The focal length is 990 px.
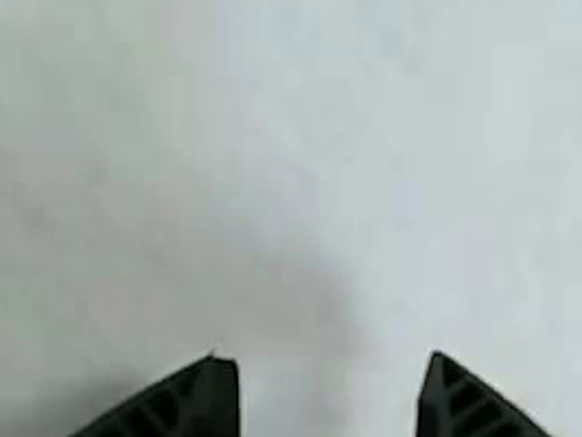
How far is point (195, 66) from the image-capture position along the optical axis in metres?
0.14

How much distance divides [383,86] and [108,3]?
40 millimetres

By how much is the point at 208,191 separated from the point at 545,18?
0.182 ft

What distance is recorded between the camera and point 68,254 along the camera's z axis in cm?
13.3

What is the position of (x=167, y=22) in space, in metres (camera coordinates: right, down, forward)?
(-0.017, -0.027, 0.136)

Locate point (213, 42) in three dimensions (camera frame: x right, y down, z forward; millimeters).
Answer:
(-11, -24, 137)

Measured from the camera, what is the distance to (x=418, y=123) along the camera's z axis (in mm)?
142

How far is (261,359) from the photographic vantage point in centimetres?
13.7

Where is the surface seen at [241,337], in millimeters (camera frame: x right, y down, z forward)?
(-7, 17, 137)

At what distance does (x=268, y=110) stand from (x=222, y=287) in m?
0.03

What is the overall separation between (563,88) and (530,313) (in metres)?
0.03

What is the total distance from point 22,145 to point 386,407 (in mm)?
62

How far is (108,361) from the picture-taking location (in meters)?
0.13

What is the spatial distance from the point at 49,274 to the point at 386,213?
1.87 inches

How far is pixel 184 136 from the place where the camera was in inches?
5.36

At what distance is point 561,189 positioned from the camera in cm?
14.5

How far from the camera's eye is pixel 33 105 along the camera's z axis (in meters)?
0.13

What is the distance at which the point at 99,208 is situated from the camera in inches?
5.27
